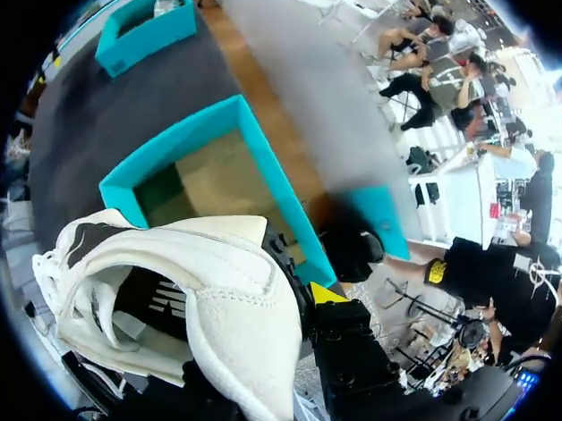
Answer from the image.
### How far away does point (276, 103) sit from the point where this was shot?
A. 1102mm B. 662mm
A. 1102mm

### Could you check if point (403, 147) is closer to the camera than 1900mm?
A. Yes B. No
A. Yes

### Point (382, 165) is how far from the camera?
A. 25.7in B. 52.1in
A. 25.7in

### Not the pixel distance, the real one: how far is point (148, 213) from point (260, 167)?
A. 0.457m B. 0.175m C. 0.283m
C. 0.283m

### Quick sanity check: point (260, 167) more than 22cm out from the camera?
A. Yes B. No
A. Yes

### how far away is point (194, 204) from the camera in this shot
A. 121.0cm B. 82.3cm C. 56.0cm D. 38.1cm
D. 38.1cm

